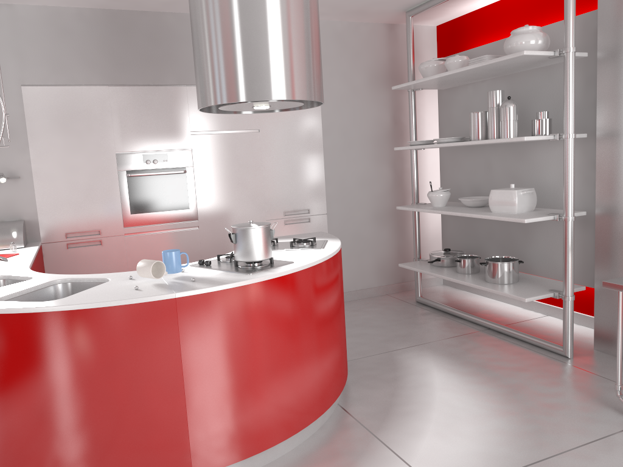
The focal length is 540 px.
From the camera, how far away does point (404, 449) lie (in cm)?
253

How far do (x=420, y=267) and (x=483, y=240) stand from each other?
58 centimetres

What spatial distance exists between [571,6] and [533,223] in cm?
155

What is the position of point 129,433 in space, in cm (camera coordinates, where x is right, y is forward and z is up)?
(-72, 214, -79)

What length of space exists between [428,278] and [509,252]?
4.35 feet

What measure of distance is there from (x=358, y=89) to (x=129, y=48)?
203cm

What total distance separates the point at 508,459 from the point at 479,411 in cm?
45

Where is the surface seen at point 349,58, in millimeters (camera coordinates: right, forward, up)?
(350, 4964, 1609)

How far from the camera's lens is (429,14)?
16.0ft

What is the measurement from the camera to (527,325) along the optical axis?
4.19m

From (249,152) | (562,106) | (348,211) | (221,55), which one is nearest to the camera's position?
(221,55)

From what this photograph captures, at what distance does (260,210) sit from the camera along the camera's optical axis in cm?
476

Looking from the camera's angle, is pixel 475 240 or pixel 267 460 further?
pixel 475 240

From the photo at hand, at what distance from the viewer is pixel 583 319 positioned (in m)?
4.08

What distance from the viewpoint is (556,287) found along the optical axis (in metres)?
3.67

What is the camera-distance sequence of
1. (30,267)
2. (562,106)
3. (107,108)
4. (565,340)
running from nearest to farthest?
(30,267) < (565,340) < (562,106) < (107,108)

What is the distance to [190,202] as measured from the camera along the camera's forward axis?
451cm

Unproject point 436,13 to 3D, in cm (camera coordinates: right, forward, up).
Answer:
(112, 483, 197)

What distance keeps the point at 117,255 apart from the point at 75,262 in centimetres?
31

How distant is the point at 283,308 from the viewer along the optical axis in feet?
8.01

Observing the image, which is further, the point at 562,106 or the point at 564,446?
the point at 562,106

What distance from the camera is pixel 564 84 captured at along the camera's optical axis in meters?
3.27

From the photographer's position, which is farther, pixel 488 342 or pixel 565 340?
pixel 488 342
